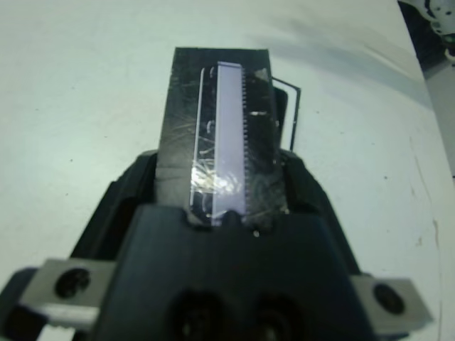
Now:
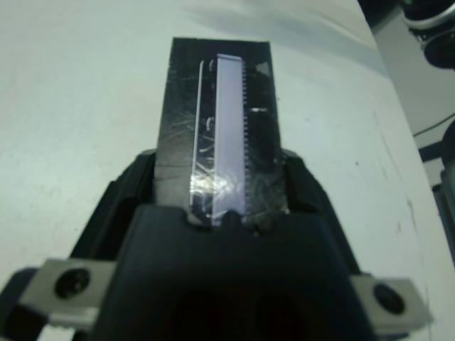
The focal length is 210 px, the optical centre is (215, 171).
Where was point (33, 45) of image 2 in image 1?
[135, 56]
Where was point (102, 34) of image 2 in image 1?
hidden
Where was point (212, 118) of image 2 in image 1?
moved
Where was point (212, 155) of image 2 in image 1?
moved
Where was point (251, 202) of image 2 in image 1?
moved
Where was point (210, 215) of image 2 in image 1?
moved
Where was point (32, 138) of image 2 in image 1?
[129, 117]
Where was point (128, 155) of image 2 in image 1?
hidden
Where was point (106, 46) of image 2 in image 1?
hidden
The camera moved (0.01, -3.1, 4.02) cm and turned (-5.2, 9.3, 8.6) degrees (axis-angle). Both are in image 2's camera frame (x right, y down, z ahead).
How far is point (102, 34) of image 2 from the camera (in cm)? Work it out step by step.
Match in image 1: hidden, so can't triangulate
Estimated depth ~ 18.5 cm
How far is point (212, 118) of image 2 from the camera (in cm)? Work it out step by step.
Match in image 1: it moved, so can't triangulate
Estimated depth ~ 10.1 cm
